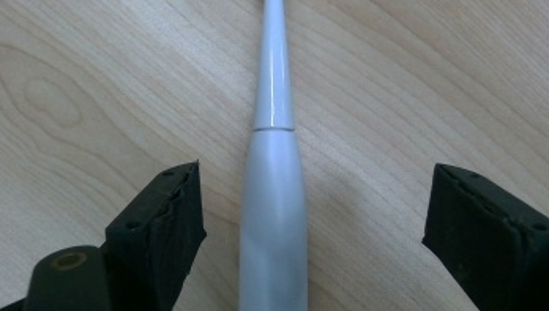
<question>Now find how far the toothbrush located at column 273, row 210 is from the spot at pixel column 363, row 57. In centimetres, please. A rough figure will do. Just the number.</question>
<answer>8</answer>
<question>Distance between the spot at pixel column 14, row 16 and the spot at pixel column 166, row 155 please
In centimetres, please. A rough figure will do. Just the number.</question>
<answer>8</answer>
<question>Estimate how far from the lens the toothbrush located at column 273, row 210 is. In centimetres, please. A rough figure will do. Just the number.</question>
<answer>12</answer>
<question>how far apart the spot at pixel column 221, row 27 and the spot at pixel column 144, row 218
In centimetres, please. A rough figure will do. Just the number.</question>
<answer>10</answer>
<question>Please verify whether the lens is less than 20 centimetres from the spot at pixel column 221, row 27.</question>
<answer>yes</answer>
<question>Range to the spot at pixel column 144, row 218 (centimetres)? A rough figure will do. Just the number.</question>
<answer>7</answer>
